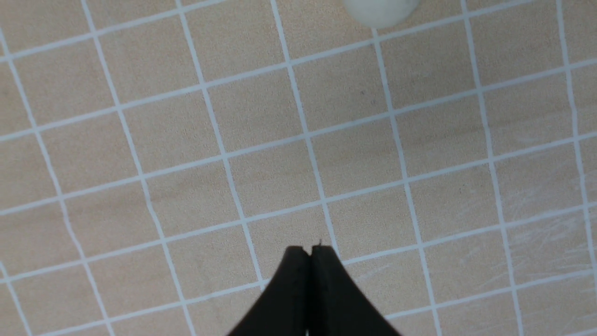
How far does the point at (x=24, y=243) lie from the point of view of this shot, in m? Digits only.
0.241
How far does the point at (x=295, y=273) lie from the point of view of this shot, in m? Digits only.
0.097
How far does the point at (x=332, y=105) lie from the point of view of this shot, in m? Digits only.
0.228
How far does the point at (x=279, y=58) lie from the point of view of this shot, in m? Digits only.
0.223
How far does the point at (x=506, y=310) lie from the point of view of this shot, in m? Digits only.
0.251
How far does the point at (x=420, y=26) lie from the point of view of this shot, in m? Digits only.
0.220
